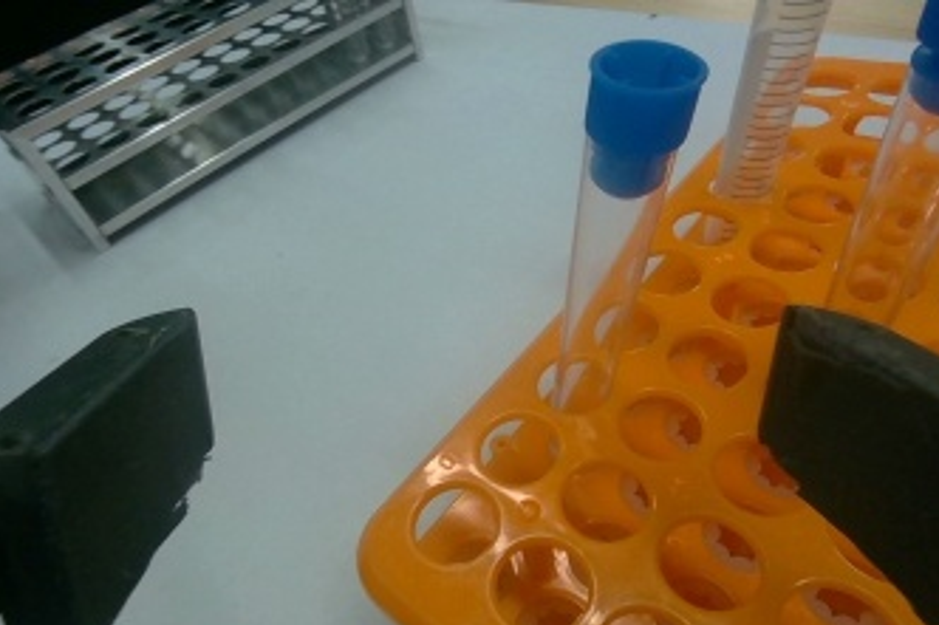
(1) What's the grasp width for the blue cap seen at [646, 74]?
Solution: ~0.015 meters
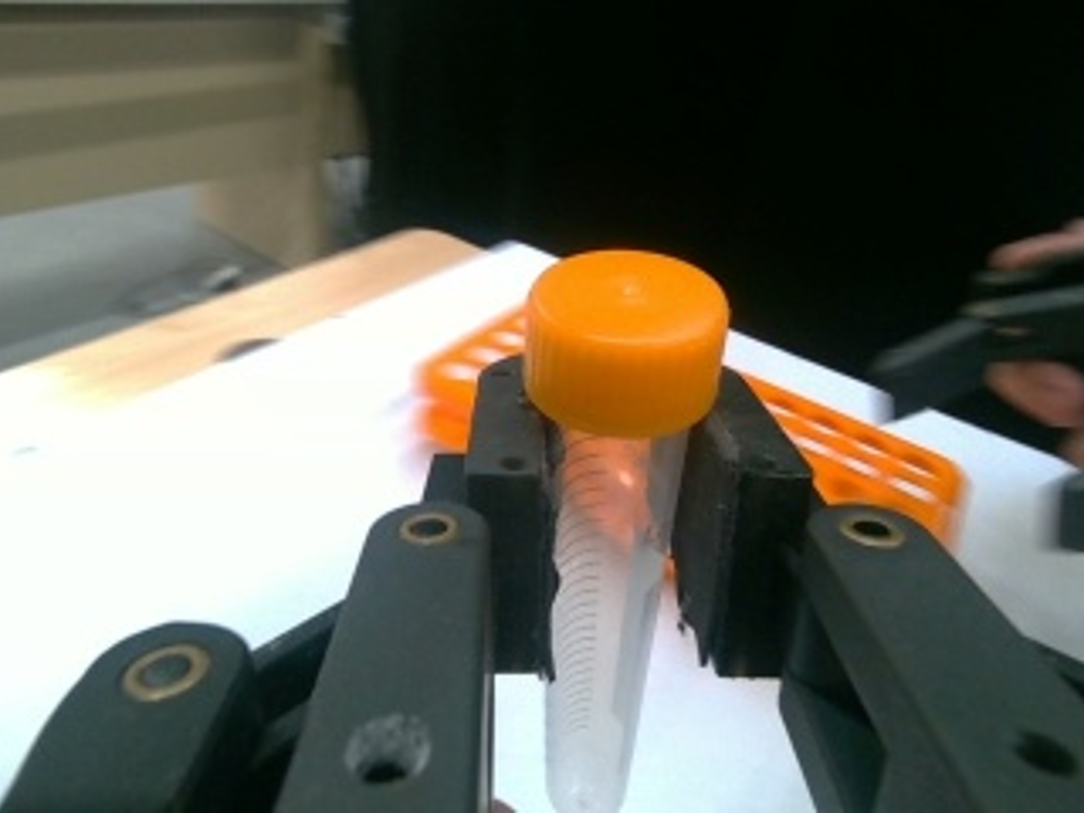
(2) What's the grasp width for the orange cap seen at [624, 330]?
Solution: ~0.023 meters
